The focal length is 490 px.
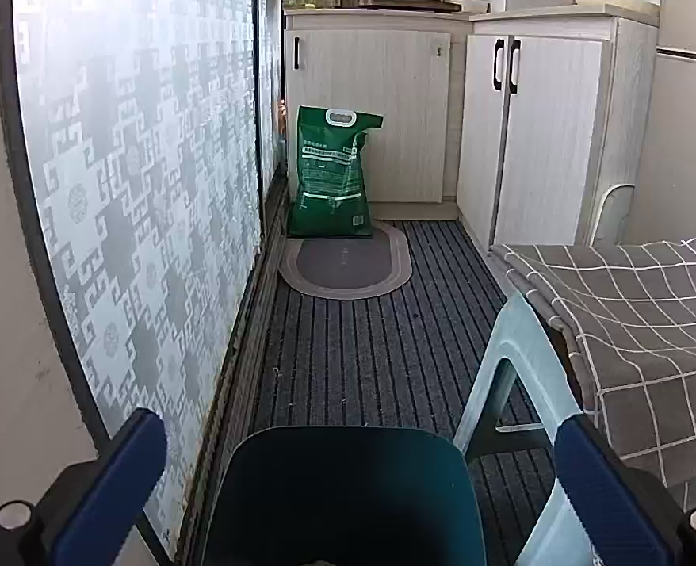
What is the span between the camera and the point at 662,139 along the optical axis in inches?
23.58

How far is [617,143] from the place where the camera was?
2.279ft

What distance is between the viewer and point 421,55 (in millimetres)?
1417

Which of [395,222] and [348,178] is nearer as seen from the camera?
[348,178]

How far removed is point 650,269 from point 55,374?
0.467 meters

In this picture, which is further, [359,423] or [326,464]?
[359,423]

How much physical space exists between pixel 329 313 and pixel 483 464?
1.783ft

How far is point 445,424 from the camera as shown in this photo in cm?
84.4

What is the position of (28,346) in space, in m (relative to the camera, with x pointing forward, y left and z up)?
(0.185, 0.145, -0.029)

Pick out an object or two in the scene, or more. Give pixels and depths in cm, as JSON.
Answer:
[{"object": "frosted sliding door", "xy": [139, 133], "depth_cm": 40.9}, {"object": "striped floor mat", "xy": [384, 339], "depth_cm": 107.8}, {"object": "white cabinets", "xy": [407, 109], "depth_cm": 150.7}, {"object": "teal trash bin", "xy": [352, 554], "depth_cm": 55.2}, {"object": "small oval rug", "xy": [346, 264], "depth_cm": 139.3}, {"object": "pale plastic stool", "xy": [534, 548], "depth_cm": 32.6}]

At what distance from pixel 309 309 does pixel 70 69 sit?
94.0cm

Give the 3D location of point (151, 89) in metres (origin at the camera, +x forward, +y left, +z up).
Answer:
(0.425, 0.195, 0.190)

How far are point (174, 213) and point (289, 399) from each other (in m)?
0.491

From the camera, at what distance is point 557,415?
33.5cm

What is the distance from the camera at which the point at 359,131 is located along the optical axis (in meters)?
1.503

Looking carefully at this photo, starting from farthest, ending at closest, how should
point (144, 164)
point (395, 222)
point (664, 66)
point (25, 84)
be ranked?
point (395, 222) → point (664, 66) → point (144, 164) → point (25, 84)

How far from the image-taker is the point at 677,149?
56.4 centimetres

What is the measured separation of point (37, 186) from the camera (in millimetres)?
247
